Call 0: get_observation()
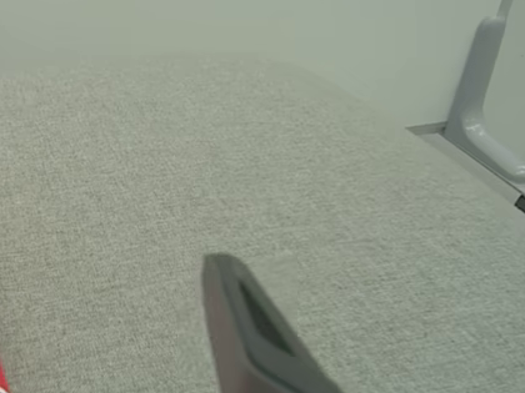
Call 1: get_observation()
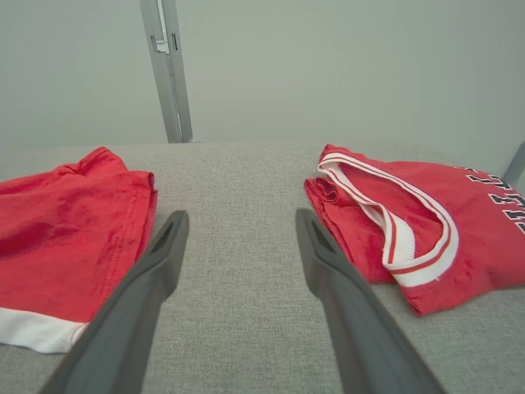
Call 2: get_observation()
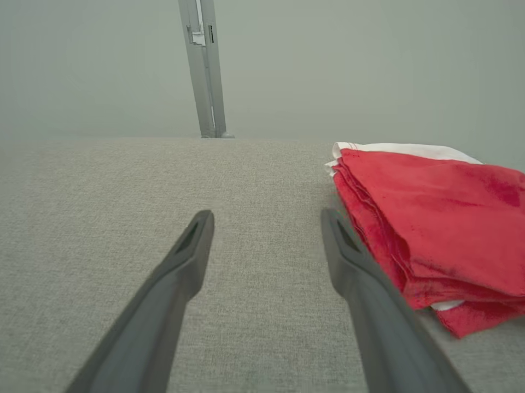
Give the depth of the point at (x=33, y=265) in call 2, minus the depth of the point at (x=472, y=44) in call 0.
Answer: -79.3 cm.
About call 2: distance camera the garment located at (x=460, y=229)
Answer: 17.9 cm.
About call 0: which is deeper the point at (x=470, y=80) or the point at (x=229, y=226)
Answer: The point at (x=470, y=80).
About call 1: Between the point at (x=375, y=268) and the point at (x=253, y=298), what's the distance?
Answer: 9.8 cm.
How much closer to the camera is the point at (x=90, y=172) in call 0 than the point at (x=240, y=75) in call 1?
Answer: 29.6 cm.
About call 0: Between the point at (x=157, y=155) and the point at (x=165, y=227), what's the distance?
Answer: 6.4 cm.
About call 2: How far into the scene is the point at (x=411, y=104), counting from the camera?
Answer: 62.4 cm.
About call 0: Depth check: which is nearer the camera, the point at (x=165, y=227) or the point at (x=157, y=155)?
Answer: The point at (x=165, y=227).
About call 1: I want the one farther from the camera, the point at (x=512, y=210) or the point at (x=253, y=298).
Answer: The point at (x=512, y=210).
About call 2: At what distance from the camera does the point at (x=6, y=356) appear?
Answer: 16.5 cm.
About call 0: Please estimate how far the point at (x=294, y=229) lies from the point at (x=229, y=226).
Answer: 2.9 cm.
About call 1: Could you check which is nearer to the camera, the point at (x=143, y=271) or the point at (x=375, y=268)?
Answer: The point at (x=143, y=271).
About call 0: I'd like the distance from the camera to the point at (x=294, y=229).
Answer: 29.9 cm.
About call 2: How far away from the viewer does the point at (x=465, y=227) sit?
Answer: 18.1 cm.
